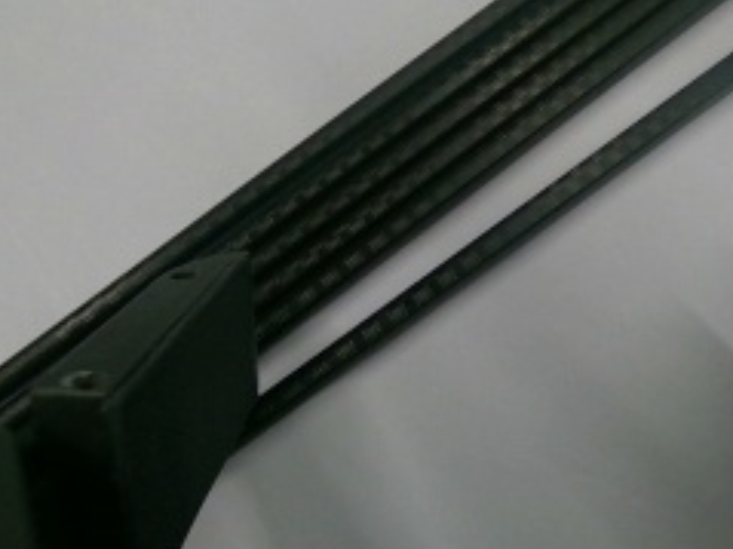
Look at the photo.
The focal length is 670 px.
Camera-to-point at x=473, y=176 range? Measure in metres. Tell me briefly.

The camera is 0.121m from the point at x=473, y=176.

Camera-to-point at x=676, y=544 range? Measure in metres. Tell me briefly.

The camera is 0.097m from the point at x=676, y=544.

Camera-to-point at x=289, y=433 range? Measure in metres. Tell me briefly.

The camera is 0.111m from the point at x=289, y=433.

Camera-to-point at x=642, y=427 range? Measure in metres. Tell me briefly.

The camera is 0.103m from the point at x=642, y=427.

